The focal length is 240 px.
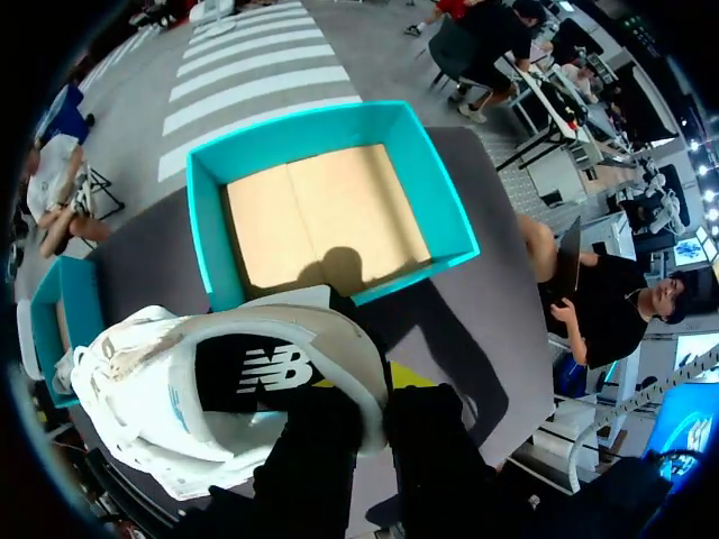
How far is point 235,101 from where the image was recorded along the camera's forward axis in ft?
3.611

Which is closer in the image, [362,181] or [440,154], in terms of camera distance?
[362,181]

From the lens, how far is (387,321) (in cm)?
43.2

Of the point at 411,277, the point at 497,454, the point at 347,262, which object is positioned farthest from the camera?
the point at 497,454

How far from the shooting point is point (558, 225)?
177.0 cm

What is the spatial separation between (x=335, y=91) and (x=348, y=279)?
161.4cm

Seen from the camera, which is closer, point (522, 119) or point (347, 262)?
point (347, 262)

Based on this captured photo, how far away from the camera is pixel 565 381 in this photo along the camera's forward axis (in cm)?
139.7

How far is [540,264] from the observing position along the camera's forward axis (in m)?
0.737

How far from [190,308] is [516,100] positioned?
3.121 m

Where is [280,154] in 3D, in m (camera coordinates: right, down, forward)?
(-0.172, -0.220, 0.362)

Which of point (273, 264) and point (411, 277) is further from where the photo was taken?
point (273, 264)

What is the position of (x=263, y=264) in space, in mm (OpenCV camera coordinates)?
(-194, -21, 378)

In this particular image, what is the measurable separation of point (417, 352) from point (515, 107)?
2.902 metres

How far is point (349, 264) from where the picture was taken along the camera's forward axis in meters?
0.419

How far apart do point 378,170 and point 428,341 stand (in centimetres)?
36.2

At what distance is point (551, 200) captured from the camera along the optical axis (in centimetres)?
170.3

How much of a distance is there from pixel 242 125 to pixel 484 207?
1.499 metres

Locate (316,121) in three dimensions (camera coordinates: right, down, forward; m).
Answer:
(-0.095, -0.248, 0.313)

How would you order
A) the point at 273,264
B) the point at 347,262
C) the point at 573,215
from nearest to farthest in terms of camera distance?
the point at 273,264, the point at 347,262, the point at 573,215

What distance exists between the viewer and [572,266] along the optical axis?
1.957 ft

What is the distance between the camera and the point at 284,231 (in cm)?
39.2

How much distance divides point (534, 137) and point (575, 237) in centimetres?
153.4
